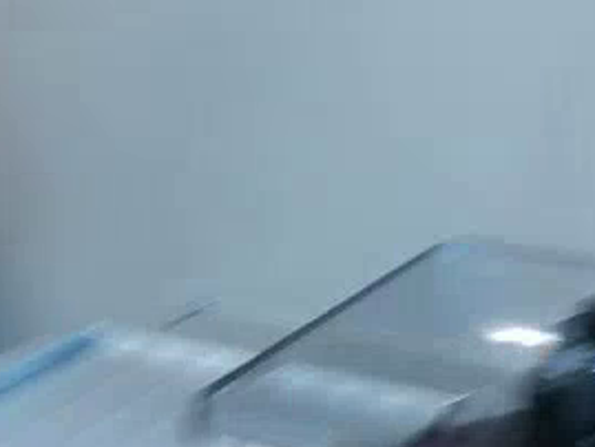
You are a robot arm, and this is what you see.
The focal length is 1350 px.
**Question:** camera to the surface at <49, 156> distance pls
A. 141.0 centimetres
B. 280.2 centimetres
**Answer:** A

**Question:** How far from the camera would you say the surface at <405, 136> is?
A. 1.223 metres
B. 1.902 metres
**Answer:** A

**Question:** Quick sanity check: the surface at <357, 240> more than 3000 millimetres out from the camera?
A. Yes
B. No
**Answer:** B

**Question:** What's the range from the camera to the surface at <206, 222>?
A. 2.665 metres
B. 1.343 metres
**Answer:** B

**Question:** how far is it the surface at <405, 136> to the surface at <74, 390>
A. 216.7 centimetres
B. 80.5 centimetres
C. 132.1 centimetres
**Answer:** B

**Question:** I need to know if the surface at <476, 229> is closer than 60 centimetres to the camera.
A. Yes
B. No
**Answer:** B

